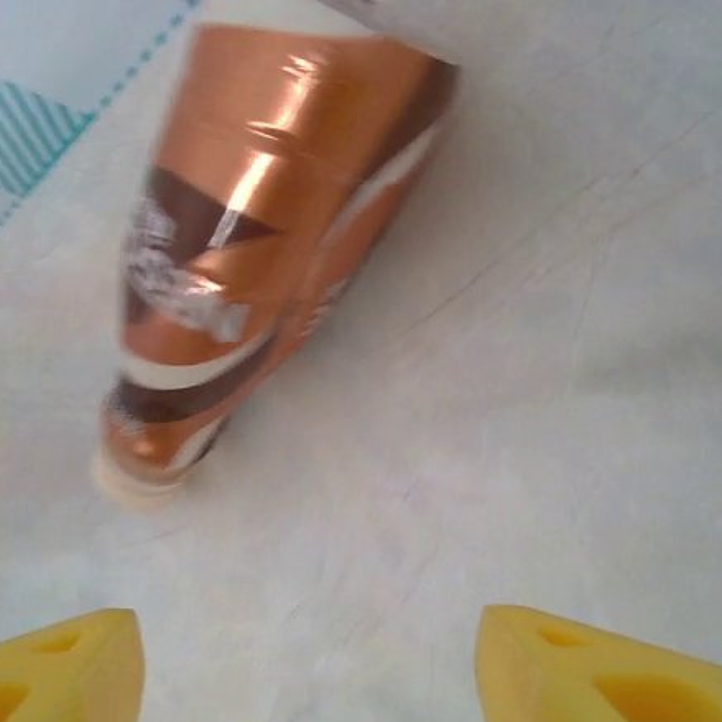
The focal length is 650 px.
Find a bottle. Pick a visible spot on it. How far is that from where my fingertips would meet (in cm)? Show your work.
Where the fingertips would meet: pixel (306, 640), depth ≈ 9.3 cm
Bottle: pixel (306, 119), depth ≈ 12.6 cm
Forward = object depth − fingertip depth = 12.6 − 9.3 = 3.3 cm
Right of the fingertips ≈ 0.1 cm
Down from the fingertips ≈ -9.0 cm
Total distance = √(forward² + right² + down²) = √(3.3² + 0.1² + (-9.0)²) = 9.6 cm
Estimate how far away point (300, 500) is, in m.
0.193
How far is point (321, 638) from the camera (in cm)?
18.4
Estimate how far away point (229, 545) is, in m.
0.214
